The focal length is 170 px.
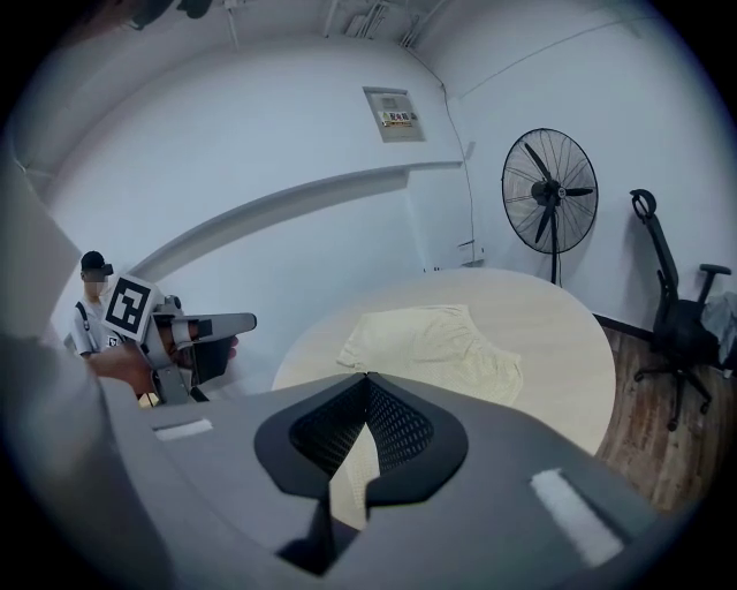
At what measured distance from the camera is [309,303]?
125.4 cm

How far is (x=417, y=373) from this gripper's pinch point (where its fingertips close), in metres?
0.30

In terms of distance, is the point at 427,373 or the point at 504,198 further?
the point at 504,198

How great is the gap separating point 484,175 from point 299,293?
1891 millimetres

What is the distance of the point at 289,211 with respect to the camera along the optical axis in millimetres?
1078

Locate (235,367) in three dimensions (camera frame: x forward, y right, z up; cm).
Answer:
(111.8, -107.5, -63.4)

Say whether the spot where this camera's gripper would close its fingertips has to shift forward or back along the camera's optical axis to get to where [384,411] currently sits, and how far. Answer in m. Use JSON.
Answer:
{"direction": "back", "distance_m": 0.025}

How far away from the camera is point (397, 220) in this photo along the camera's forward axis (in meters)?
1.39

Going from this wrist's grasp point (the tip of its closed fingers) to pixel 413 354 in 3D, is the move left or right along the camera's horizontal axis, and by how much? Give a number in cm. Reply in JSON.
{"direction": "right", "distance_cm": 11.7}

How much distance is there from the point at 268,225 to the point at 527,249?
6.854 ft

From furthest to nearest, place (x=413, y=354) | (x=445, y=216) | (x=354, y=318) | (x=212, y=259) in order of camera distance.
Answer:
(x=445, y=216), (x=212, y=259), (x=354, y=318), (x=413, y=354)

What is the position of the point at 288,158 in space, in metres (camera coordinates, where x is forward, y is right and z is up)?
(0.878, -0.506, 0.810)

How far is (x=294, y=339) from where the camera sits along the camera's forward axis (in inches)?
49.71

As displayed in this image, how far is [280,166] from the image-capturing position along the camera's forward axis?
0.87 meters

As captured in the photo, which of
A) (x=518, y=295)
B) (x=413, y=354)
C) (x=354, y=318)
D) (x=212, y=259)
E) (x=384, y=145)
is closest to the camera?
(x=413, y=354)

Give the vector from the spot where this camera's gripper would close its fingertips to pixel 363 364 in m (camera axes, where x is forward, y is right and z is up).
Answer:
(0.318, -0.009, -0.145)

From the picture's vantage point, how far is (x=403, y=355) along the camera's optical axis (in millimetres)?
416

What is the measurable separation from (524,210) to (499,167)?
2.130 ft

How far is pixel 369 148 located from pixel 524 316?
4.364 ft

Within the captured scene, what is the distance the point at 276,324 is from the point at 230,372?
0.61m

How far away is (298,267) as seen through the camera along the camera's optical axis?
1176 millimetres

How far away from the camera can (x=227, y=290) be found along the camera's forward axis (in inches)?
39.88

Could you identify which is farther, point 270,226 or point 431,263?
point 431,263

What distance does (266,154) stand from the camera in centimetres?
82.4

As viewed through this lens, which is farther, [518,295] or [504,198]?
[504,198]

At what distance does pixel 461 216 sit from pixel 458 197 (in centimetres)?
17.7

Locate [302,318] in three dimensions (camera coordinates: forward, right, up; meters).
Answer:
(1.256, -0.510, -0.232)
